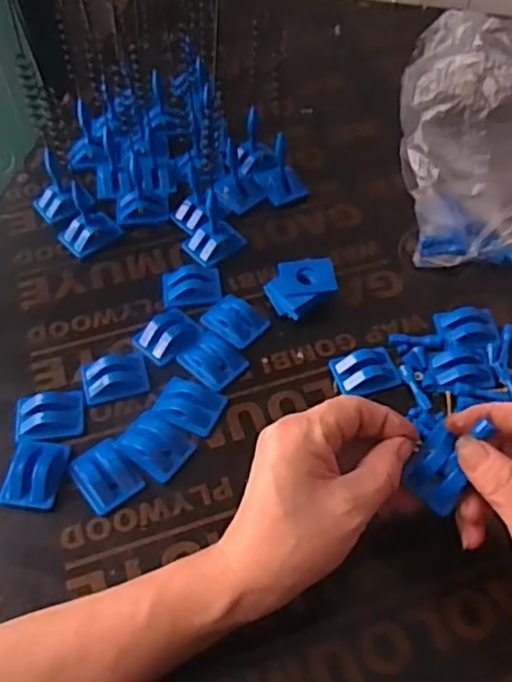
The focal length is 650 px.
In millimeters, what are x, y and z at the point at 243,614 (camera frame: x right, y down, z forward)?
(-6, 130, 310)

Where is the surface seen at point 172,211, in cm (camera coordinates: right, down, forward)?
(-7.2, -11.1, 56.6)

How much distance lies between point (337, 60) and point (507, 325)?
15.06 inches

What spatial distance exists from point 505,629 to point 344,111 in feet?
1.642

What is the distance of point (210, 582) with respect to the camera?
0.308 metres

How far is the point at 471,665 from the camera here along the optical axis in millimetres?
353

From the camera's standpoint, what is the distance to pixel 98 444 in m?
0.433

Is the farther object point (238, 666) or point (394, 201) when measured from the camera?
point (394, 201)

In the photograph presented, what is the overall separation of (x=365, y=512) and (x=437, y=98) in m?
0.327

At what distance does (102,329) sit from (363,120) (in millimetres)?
345

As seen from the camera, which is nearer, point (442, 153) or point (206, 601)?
point (206, 601)

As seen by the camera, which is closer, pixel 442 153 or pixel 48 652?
pixel 48 652

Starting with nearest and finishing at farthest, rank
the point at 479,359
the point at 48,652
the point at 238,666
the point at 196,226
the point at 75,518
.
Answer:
the point at 48,652
the point at 238,666
the point at 75,518
the point at 479,359
the point at 196,226

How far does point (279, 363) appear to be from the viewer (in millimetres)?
477

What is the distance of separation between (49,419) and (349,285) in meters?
0.245

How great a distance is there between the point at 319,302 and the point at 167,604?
258 millimetres

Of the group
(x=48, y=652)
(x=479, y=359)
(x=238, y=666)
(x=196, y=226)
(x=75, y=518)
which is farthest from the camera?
(x=196, y=226)

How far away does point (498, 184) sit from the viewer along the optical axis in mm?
530

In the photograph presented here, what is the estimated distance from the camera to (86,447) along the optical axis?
17.30 inches

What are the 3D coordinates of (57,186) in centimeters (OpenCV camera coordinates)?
(-16.9, -13.1, 56.6)

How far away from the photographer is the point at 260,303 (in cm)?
50.3

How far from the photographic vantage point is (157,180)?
1.907ft

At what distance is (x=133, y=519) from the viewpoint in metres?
0.408
